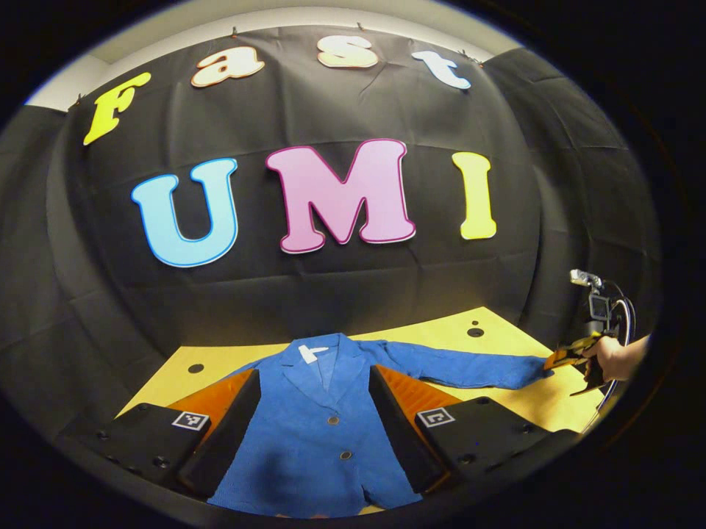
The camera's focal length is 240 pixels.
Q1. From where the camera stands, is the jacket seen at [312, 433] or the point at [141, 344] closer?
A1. The jacket seen at [312, 433]

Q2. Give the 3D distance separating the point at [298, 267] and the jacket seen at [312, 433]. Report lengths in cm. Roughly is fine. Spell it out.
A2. Forty-five centimetres

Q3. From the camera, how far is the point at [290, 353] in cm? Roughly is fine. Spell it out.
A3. Sixty centimetres

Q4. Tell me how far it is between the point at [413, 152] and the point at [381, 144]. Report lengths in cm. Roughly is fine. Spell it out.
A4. Nine centimetres

